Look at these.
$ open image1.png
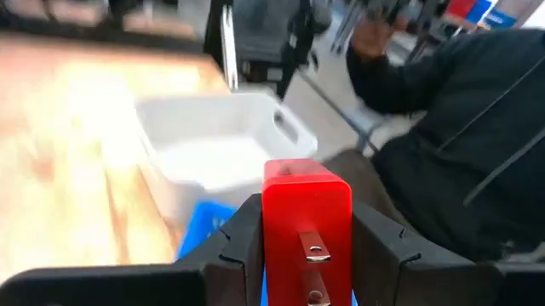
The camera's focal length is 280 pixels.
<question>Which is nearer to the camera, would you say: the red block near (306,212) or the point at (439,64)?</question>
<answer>red block near (306,212)</answer>
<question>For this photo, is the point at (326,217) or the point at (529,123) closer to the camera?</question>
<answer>point at (326,217)</answer>
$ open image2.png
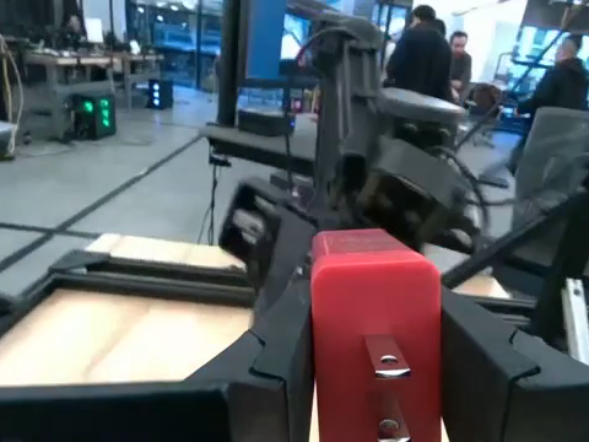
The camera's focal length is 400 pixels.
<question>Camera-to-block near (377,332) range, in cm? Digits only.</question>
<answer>8.3</answer>
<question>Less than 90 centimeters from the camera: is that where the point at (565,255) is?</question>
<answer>Yes.</answer>
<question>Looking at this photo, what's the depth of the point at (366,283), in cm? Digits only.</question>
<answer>8.2</answer>
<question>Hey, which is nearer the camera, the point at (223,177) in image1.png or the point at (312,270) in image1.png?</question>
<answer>point at (312,270) in image1.png</answer>
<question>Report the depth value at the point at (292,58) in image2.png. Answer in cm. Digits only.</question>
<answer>99.7</answer>
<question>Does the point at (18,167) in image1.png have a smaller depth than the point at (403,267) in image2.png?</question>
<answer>No.</answer>
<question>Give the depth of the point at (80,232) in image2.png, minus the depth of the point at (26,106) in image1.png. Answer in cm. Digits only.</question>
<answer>233.6</answer>
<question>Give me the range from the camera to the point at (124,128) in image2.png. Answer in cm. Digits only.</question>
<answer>517.9</answer>
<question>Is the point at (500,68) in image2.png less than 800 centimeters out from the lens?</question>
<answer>Yes.</answer>
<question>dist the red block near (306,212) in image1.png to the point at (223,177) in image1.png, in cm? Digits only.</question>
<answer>29.4</answer>
